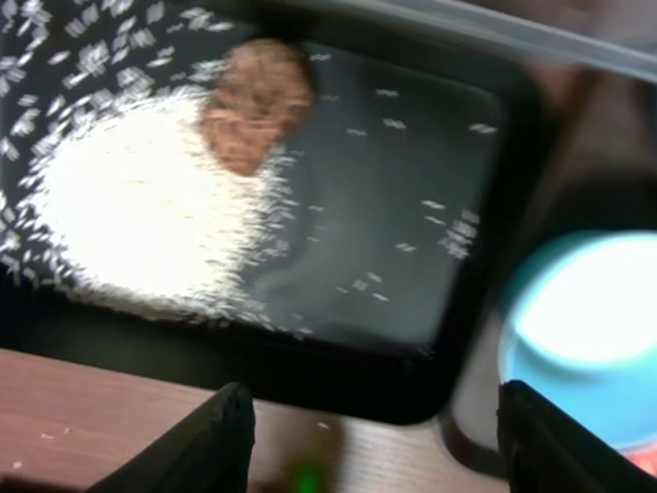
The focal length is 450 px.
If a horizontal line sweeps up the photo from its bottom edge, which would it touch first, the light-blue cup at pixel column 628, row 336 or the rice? The light-blue cup.
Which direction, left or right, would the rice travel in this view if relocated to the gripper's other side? Right.
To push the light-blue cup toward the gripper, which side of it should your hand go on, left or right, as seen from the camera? Right.
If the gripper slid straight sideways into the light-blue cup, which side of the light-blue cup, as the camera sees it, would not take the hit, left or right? Right.
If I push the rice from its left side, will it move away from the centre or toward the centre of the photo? Toward the centre.
